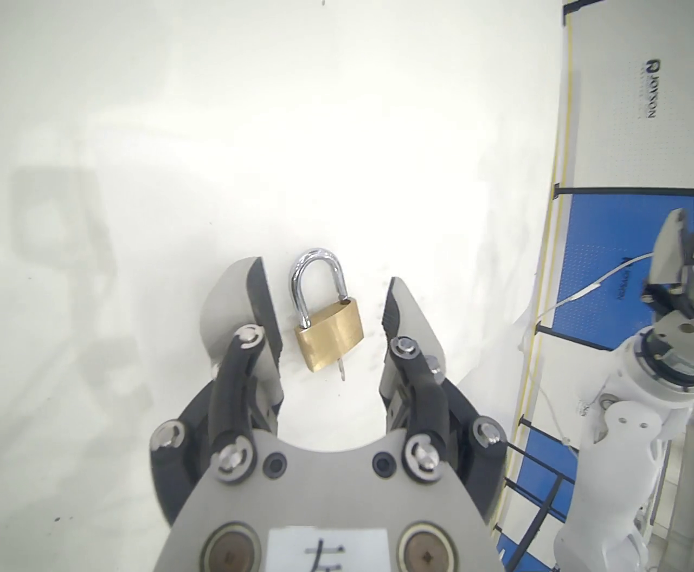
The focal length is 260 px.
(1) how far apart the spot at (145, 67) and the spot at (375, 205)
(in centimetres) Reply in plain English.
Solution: That's roughly 13.5 cm.
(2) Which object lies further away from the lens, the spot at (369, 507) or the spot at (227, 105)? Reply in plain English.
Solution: Farther: the spot at (227, 105)
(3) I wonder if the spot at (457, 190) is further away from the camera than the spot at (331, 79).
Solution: yes
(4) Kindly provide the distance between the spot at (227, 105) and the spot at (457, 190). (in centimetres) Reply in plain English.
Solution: Around 19.9 cm.
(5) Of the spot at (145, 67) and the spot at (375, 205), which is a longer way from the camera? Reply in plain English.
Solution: Probably the spot at (375, 205).
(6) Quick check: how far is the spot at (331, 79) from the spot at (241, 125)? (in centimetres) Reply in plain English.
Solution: It's about 6.0 cm.
